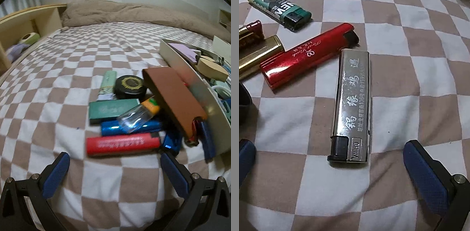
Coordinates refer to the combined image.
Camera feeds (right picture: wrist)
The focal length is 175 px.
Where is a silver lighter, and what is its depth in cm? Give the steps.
Location: (353, 106)
Endpoints: (335, 105), (369, 109)
Apparent size = √((369 − 335)² + (109 − 105)²) = 34 px
Real size ≈ 2.1 cm
Distance from the camera = focal length × real size / apparent size = 175 × 2.1 / 34 = 10.8 cm
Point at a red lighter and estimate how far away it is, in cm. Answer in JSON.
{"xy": [310, 55], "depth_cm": 12.3}
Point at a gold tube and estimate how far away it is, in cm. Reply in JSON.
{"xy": [246, 63], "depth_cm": 12.0}
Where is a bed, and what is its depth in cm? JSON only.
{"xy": [428, 15], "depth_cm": 16.3}
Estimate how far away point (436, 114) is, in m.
0.110
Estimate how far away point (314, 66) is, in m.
0.127
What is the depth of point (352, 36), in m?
0.133
